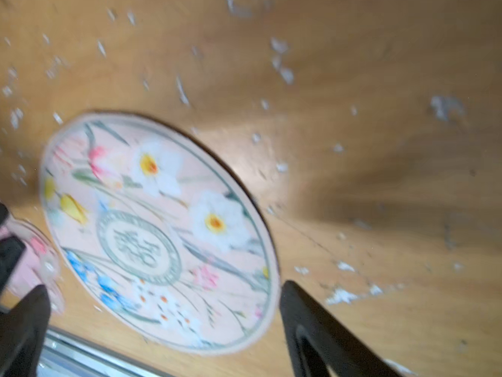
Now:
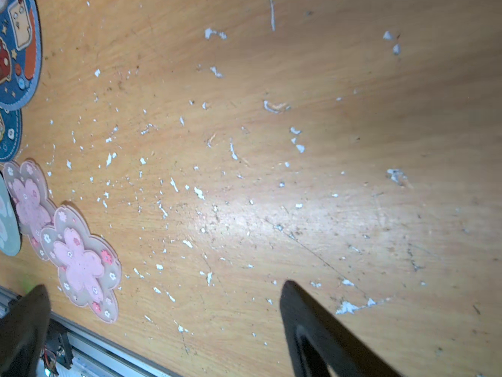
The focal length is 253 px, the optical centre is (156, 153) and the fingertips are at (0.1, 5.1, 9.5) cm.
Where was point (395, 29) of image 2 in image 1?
out of view
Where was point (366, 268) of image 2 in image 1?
[375, 248]
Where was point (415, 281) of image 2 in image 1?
[446, 263]
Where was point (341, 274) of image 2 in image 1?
[337, 257]
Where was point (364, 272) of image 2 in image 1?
[371, 254]
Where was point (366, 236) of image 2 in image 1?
[381, 207]
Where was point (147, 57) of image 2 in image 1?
out of view
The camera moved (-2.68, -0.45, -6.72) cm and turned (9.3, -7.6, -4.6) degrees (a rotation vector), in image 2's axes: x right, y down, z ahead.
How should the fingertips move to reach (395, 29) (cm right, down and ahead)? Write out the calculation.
In image 1: out of view, so can't triangulate
Estimated depth ≈ 12.2 cm
Right of the camera ≈ 11.6 cm
Down from the camera ≈ -5.6 cm
Offset = (right, down, depth) - fingertips = (11.6, -5.6, 12.2) - (0.1, 5.1, 9.5) = (11.5, -10.7, 2.7) cm
If I closed now, would that point be between the fingertips? no
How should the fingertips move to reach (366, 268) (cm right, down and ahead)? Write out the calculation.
In image 1: (375, 248)
Lens distortion: small
Without the rotation = (375, 248) rotated by (-9.3, 7.6, 4.6) degrees = (455, 341)
Disparity in x = 455 - 366 = 89 px
Pixels from centre = 455 - 156 = 299 px
Depth = (focal length · move right - pixels from centre · move ahead) / disparity = (253 · (-2.68) - 299 · (-6.72)) / 89 = (-678.04 - (-2009.28)) / 89 = 1331.24 / 89 = 15.0 cm
Right of the camera ≈ 12.5 cm
Down from the camera ≈ 6.3 cm
Offset = (right, down, depth) - fingertips = (12.5, 6.3, 15.0) - (0.1, 5.1, 9.5) = (12.4, 1.2, 5.5) cm
If I closed now, would that point be between the fingertips? no
